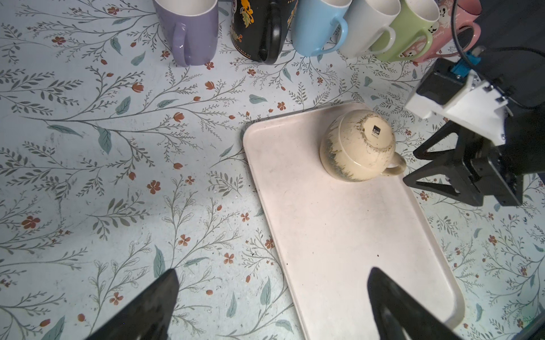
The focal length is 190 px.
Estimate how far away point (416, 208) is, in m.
0.342
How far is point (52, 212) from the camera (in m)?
0.226
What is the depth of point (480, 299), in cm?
33.1
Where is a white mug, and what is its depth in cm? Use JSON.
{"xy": [370, 16], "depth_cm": 33.3}
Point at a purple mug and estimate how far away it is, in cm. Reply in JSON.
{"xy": [188, 18], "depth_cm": 25.1}
